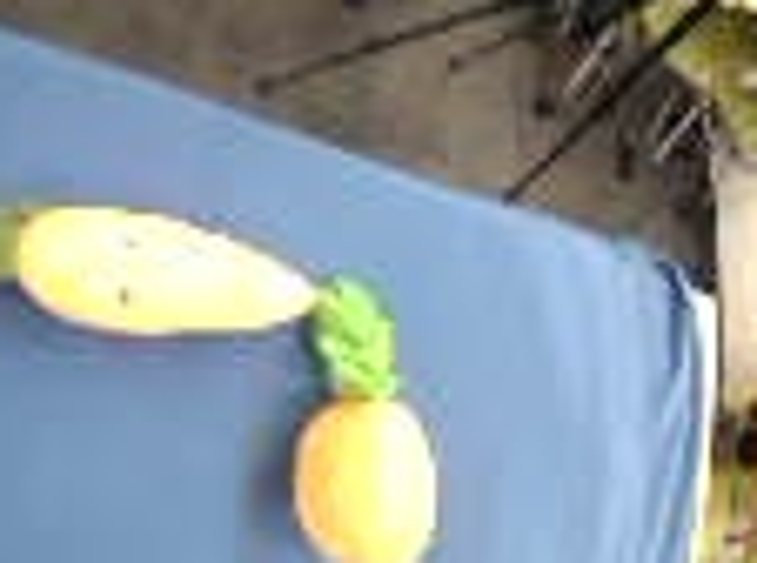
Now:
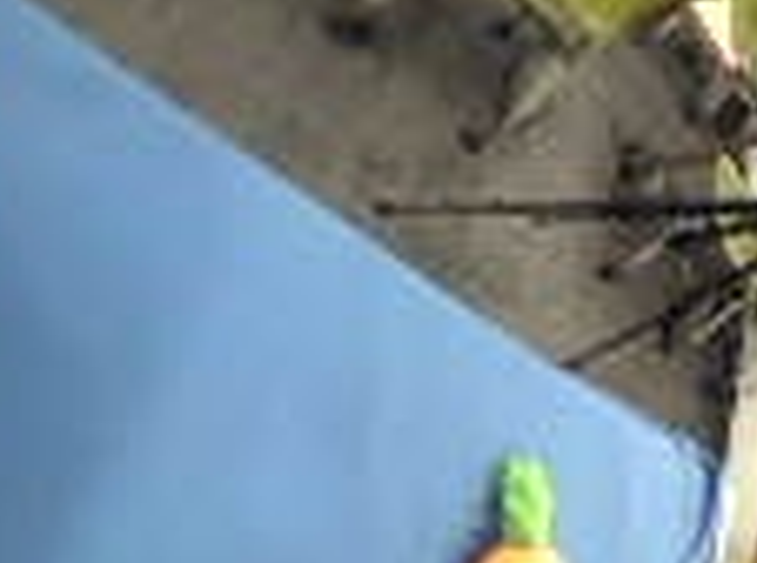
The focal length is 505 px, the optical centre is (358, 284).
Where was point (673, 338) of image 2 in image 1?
[633, 163]
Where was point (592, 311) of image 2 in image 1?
[535, 149]
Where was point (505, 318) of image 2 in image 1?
[421, 167]
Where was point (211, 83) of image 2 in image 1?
[42, 7]
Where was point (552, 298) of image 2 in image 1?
[486, 144]
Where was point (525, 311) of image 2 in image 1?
[453, 162]
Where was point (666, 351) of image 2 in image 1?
[626, 177]
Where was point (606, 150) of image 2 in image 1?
out of view
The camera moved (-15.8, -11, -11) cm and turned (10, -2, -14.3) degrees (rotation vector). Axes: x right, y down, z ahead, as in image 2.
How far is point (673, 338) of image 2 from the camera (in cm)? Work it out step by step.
Same point in image 1: (633, 163)
Lens distortion: too large to triangulate
Depth by eye ≈ 224.8 cm
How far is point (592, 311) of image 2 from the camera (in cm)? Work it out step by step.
Same point in image 1: (535, 149)
Lens distortion: too large to triangulate
Depth by eye ≈ 188.0 cm
